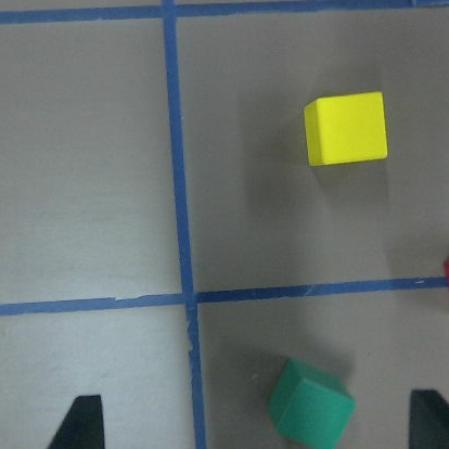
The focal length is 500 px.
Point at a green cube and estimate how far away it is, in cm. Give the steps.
Pixel: (310, 406)
Opposite edges: (275, 390), (346, 423)
Span in the image = sqrt((346 - 275)^2 + (423 - 390)^2) = 78 px
Actual span: about 6.1 cm
Depth = focal length * actual span / span in the image = 500 * 6.1 / 78 = 39.1 cm
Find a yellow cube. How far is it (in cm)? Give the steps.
Pixel: (346, 126)
Opposite edges: (306, 132), (384, 125)
Span in the image = sqrt((384 - 306)^2 + (132 - 125)^2) = 78 px
Actual span: about 6.2 cm
Depth = focal length * actual span / span in the image = 500 * 6.2 / 78 = 39.7 cm
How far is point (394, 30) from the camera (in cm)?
41.8
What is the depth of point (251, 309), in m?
0.44
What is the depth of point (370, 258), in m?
0.44
